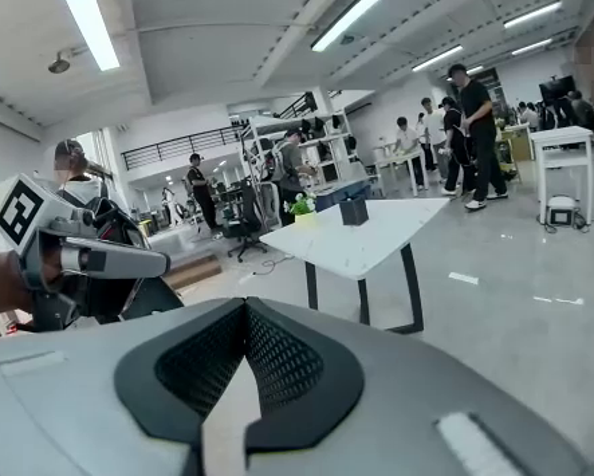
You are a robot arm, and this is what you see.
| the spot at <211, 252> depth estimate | 296.3 cm |
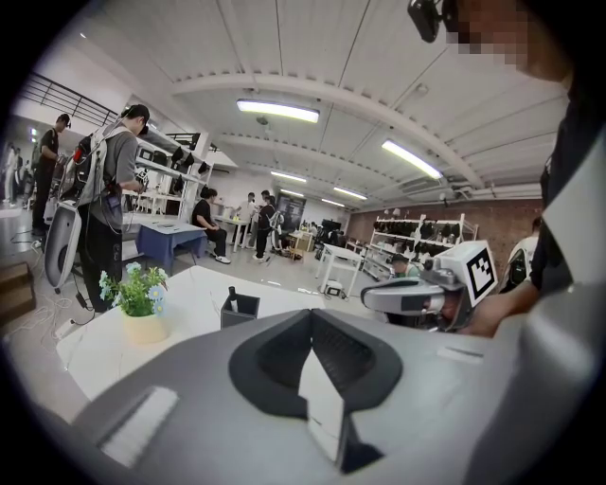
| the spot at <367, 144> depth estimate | 234.3 cm |
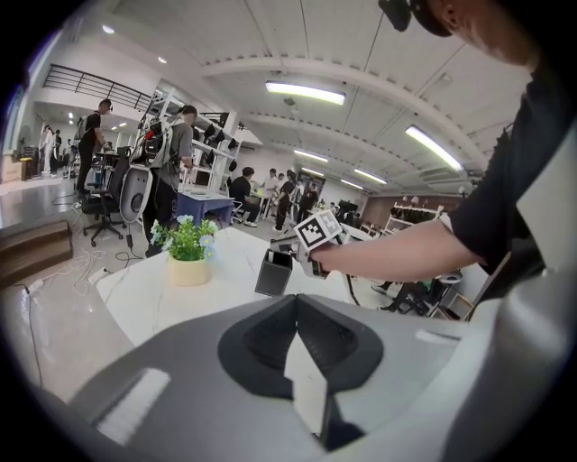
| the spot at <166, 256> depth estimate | 36.5 cm |
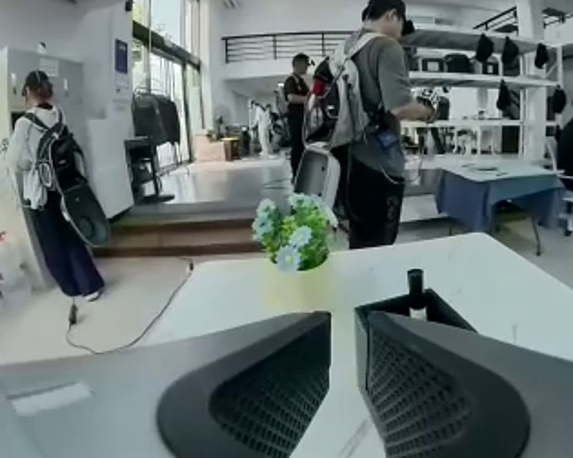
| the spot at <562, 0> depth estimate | 157.5 cm |
